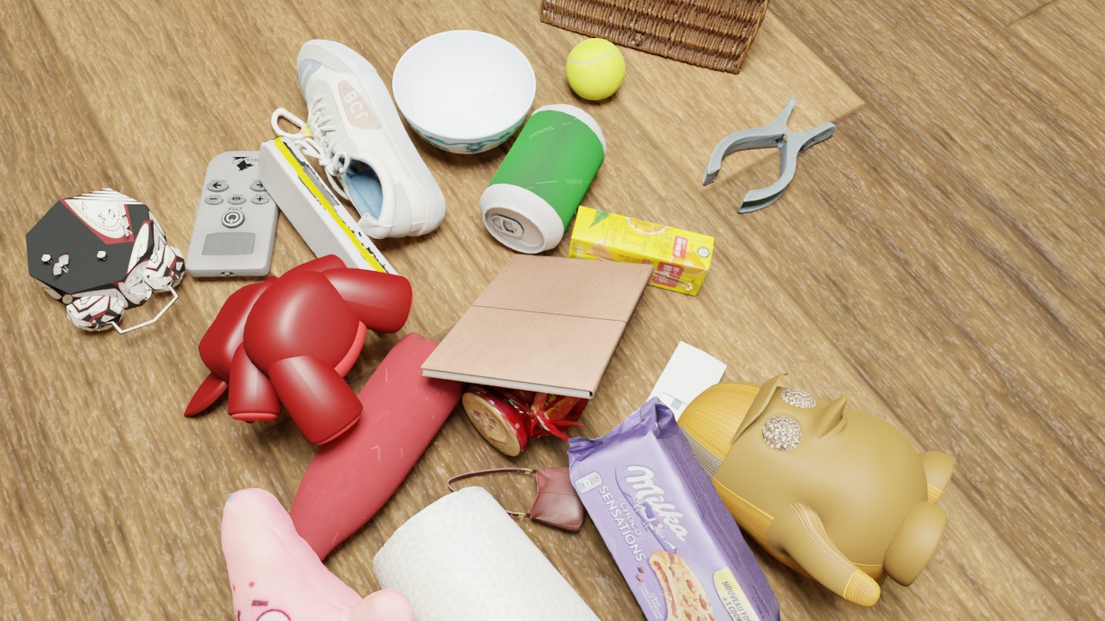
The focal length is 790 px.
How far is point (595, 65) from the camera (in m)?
0.841
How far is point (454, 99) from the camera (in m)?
0.795
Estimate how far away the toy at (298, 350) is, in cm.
66.9
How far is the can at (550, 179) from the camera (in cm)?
78.8
